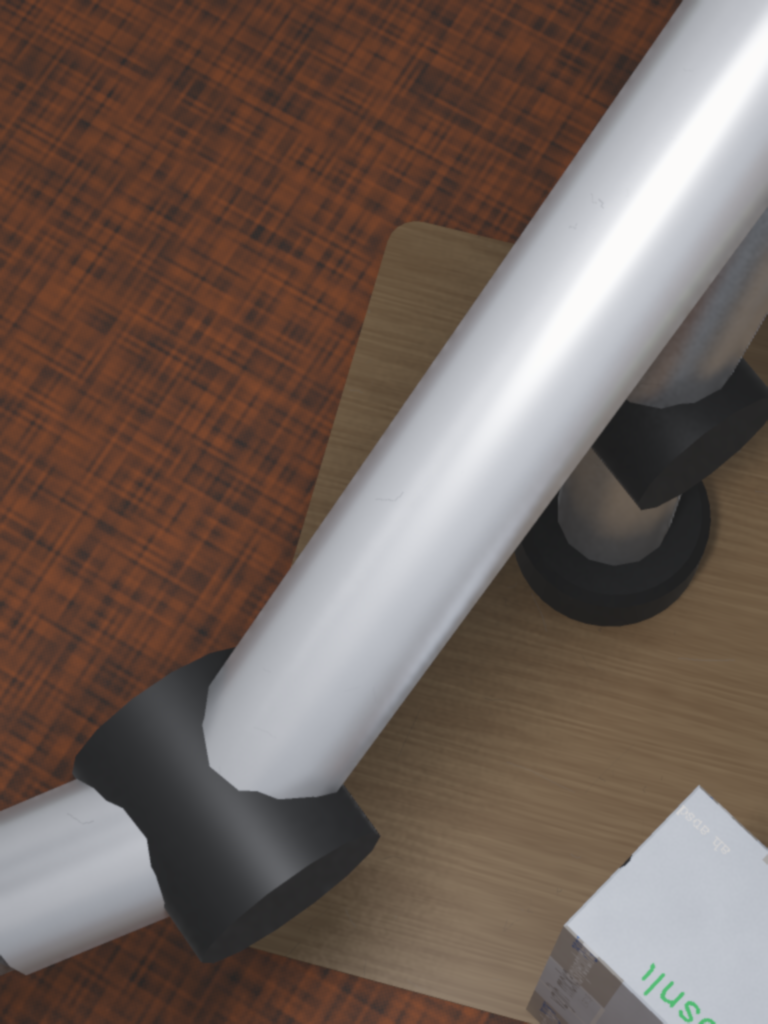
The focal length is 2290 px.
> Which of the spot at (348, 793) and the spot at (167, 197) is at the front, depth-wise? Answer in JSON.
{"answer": "spot at (348, 793)"}
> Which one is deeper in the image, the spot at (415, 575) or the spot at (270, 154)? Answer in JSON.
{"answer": "spot at (270, 154)"}
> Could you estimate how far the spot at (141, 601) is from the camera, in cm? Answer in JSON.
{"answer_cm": 94.0}
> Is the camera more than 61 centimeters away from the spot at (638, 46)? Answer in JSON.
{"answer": true}
